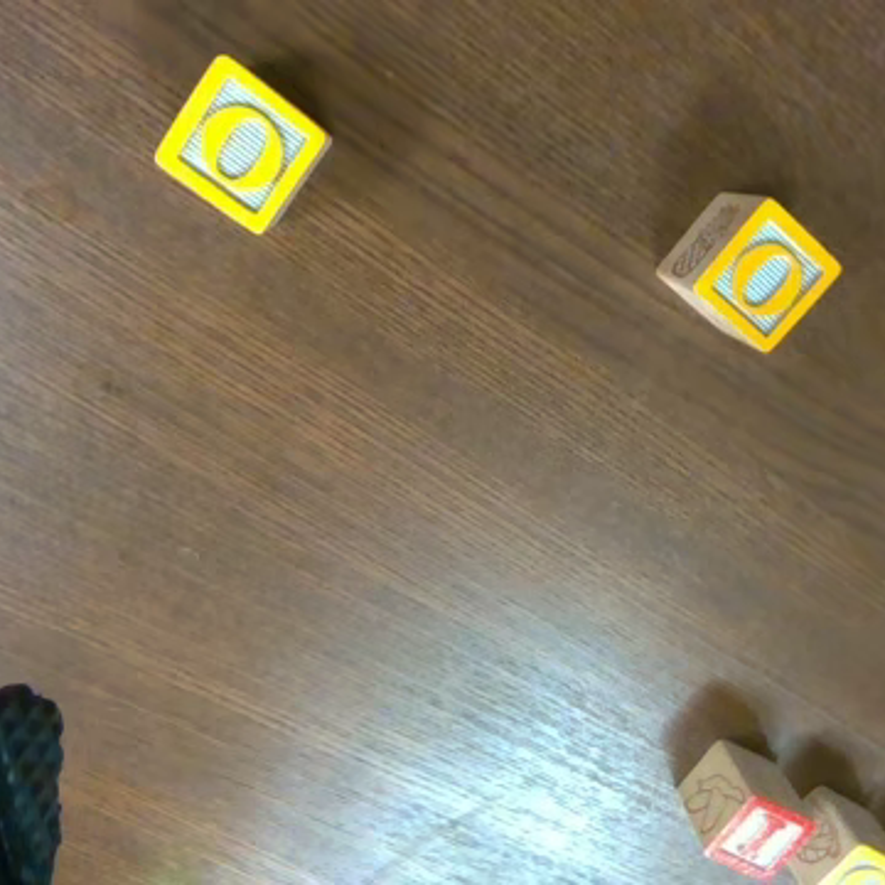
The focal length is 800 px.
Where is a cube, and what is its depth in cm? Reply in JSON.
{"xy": [751, 269], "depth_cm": 21.2}
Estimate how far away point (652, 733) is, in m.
0.297
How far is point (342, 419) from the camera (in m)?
0.247
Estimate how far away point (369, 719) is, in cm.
28.4
